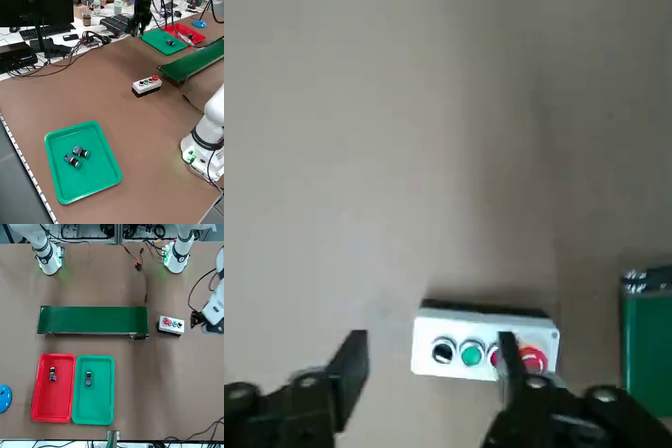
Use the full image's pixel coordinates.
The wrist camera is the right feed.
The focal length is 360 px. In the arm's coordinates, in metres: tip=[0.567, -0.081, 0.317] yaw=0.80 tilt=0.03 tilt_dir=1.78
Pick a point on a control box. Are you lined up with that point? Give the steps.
Control box: pixel (484, 341)
Going straight down, the gripper lands at: (446, 242)
Gap right in the image ≈ 0.044 m
Gap up in the image ≈ -0.106 m
Image right, in the arm's axes = (cos(yaw), sin(yaw)) = (cos(0.80), sin(0.80)) = (0.697, 0.717)
Image up, in the arm's axes = (-sin(yaw), cos(yaw)) = (-0.717, 0.697)
Move = gap right × image right + gap up × image up = 0.044 × (0.697, 0.717) + (-0.106) × (-0.717, 0.697) = (0.107, -0.042) m
New position = tip + move = (0.567, -0.081) + (0.107, -0.042) = (0.674, -0.123) m
Length of the move = √(0.107² + (-0.042)²) = 0.115 m
Lined up (within 0.02 m)? 0.115 ≥ 0.02, so no
